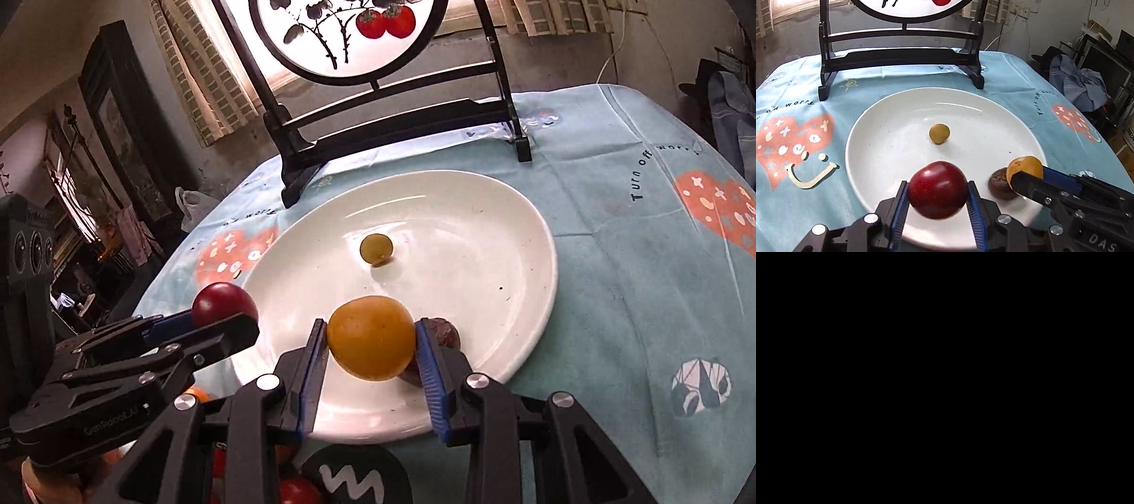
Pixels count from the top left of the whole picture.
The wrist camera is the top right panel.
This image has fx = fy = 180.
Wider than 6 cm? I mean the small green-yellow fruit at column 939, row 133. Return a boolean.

False

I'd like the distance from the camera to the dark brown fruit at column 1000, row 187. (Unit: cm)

Depth: 18.6 cm.

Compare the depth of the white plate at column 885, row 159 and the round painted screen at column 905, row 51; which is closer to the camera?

The white plate is in front.

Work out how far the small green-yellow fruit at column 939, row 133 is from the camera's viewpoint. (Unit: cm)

About 23.7 cm.

